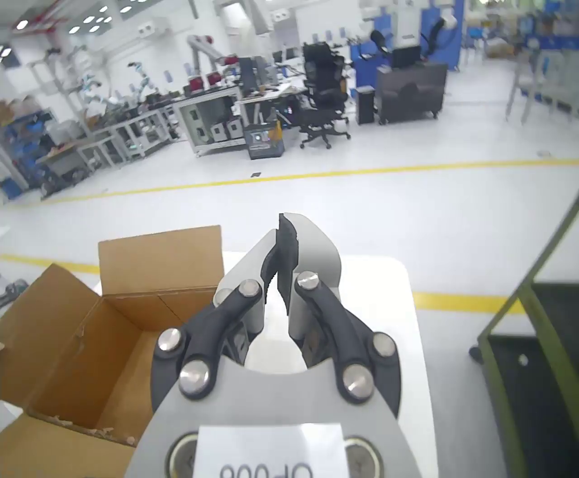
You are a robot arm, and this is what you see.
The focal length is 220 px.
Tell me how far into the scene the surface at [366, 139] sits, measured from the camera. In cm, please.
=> The surface at [366, 139] sits about 274.7 cm away.
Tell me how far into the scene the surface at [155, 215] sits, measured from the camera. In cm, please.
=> The surface at [155, 215] sits about 244.6 cm away.
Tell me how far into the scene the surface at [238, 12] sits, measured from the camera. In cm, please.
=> The surface at [238, 12] sits about 404.4 cm away.
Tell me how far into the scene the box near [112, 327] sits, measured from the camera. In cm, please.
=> The box near [112, 327] sits about 46.5 cm away.
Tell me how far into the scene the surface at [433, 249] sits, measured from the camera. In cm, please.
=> The surface at [433, 249] sits about 128.5 cm away.
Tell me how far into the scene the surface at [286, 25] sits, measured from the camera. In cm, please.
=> The surface at [286, 25] sits about 486.5 cm away.
